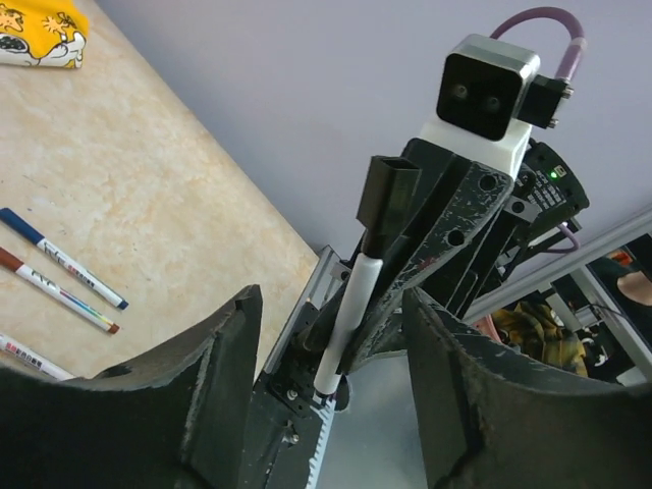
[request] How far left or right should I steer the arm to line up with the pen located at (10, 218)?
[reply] left: 29.8 cm
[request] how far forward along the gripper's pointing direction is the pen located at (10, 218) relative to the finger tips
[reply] 16.8 cm
